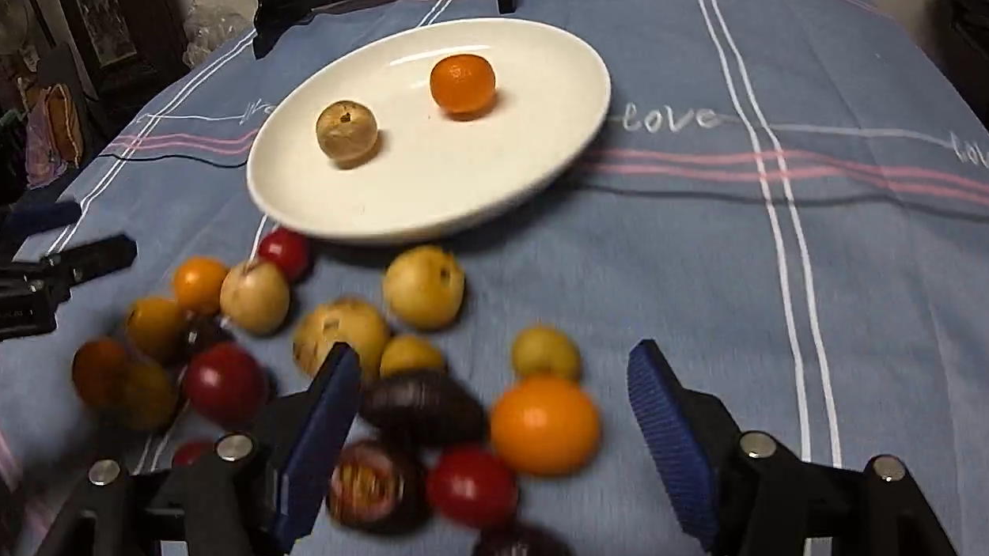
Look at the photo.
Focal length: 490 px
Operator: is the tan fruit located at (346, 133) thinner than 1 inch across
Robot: no
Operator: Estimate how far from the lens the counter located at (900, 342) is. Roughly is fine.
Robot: approximately 6 inches
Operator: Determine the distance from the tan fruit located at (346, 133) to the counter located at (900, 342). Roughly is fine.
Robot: approximately 14 inches
